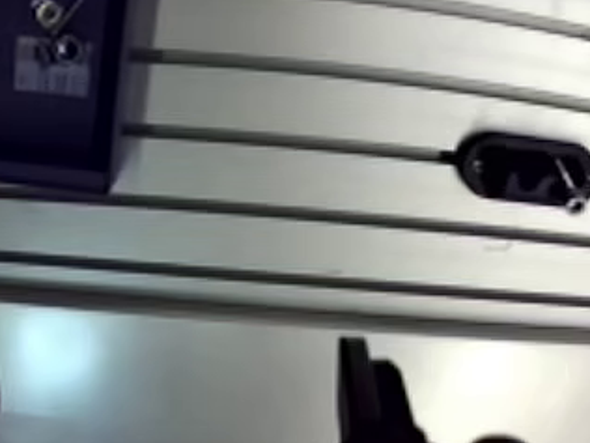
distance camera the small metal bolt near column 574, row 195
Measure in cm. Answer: 45.0 cm.
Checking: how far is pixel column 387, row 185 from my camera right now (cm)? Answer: 48.1 cm, roughly.
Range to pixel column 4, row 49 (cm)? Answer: The depth is 42.7 cm.
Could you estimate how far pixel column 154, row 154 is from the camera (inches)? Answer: Roughly 18.4 in.
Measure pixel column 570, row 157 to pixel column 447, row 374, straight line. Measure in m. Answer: That's roughly 0.188 m.
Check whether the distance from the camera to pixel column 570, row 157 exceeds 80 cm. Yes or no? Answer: No
